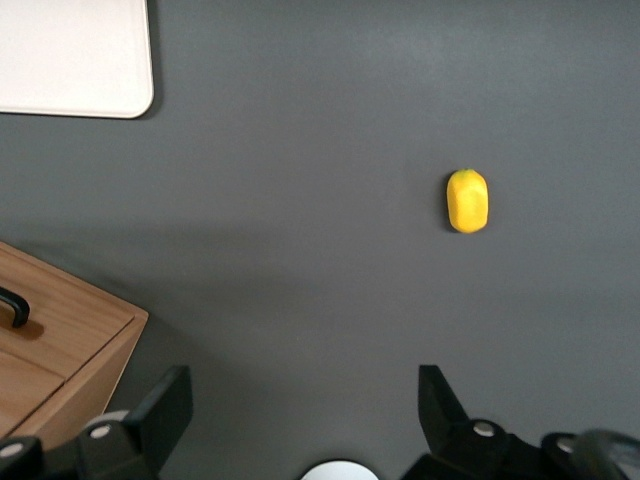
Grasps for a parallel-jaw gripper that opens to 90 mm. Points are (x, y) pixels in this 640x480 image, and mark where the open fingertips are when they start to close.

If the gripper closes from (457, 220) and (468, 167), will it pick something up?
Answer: No

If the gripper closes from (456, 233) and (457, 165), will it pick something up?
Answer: Yes

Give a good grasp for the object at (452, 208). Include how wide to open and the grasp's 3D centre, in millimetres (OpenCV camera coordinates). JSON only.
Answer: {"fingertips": [[435, 216], [491, 182]], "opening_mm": 81, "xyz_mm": [179, -52, 496]}

